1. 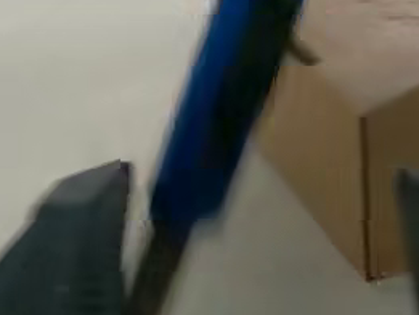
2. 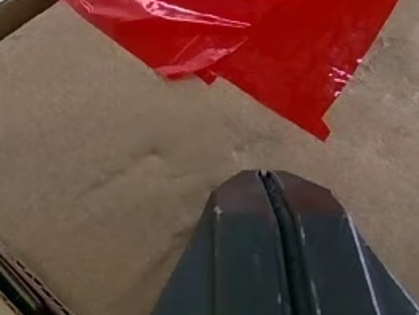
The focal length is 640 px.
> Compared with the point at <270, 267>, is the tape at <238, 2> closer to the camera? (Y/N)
N.
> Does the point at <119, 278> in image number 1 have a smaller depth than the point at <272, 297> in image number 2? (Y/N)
N.
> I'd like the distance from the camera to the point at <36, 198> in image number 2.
10.1 cm.
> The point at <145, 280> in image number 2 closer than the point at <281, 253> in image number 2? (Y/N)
N.
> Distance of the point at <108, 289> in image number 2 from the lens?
9.4 cm.
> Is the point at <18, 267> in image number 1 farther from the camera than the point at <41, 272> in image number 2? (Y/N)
N.
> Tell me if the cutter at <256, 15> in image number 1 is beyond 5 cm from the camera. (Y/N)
Y.
